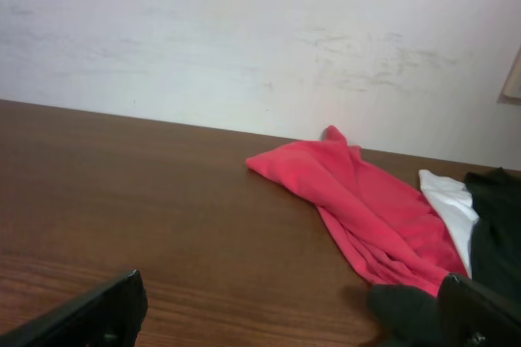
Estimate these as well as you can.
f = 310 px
I need to move sideways to line up with the white shirt at <452, 214>, and the move is 21.2 centimetres to the right.
In the gripper's forward direction, the gap from the tips to the white shirt at <452, 214> measures 28.5 centimetres.
